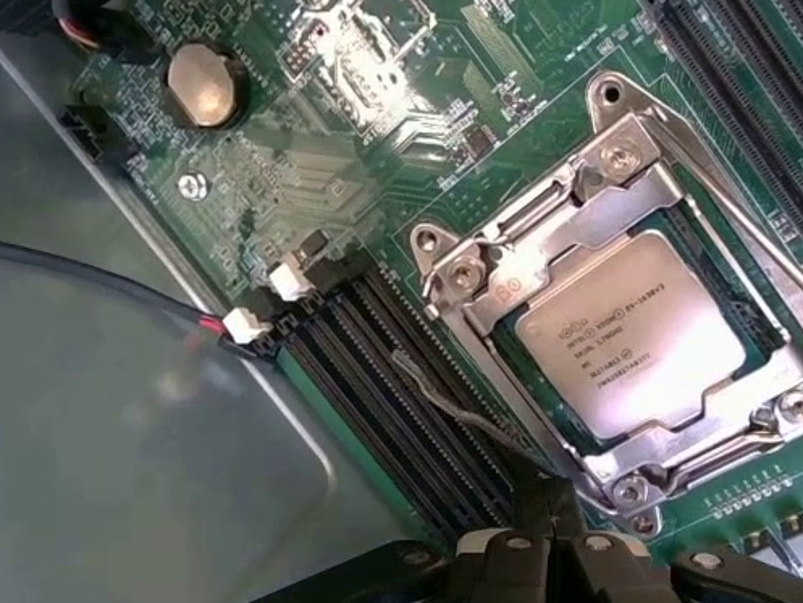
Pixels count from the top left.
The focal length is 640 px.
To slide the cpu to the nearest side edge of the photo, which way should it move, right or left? right
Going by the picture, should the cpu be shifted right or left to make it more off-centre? right
